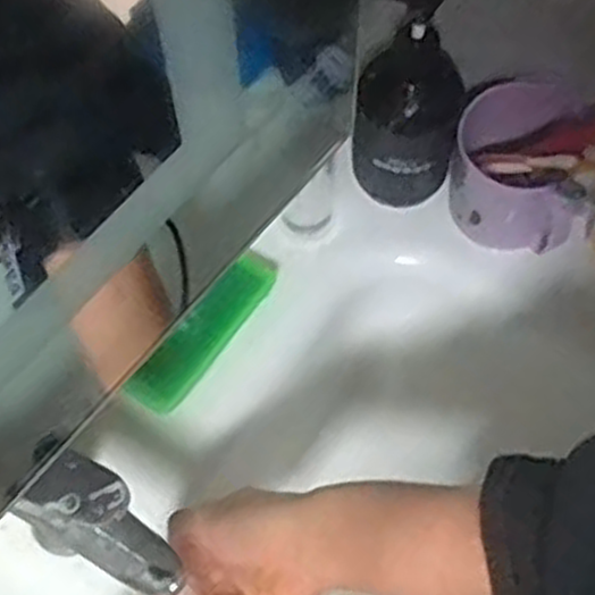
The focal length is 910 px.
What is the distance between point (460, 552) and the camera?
0.43 metres

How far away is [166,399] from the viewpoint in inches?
24.63

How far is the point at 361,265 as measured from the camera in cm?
69.7

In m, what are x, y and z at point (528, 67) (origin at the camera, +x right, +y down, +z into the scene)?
(0.166, -0.166, 0.651)

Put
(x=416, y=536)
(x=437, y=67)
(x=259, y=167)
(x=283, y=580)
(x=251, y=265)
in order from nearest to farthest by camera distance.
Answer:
(x=416, y=536) → (x=283, y=580) → (x=437, y=67) → (x=251, y=265) → (x=259, y=167)

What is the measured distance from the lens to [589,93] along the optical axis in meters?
0.64

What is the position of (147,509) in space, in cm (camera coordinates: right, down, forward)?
(-10.4, 14.6, 62.9)

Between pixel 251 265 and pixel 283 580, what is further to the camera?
pixel 251 265

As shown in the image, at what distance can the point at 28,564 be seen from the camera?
1.923ft

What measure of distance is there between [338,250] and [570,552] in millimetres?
352

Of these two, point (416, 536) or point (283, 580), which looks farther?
point (283, 580)

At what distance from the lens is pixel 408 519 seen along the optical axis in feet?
1.48

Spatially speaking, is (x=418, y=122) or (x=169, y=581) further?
(x=418, y=122)

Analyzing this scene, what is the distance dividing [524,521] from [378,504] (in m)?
0.08

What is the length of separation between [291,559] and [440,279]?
276 mm

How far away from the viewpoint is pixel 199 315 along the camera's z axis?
64.3cm

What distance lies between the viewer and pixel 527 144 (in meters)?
0.62

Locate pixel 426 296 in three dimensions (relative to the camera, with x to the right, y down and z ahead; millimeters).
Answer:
(98, -1, 694)

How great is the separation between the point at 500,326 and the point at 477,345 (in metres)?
0.02

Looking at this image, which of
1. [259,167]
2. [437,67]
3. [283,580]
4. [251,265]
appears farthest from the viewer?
[259,167]

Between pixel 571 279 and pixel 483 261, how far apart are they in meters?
0.06

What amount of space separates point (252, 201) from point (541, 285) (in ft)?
0.78

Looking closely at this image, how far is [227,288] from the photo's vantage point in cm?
65.6
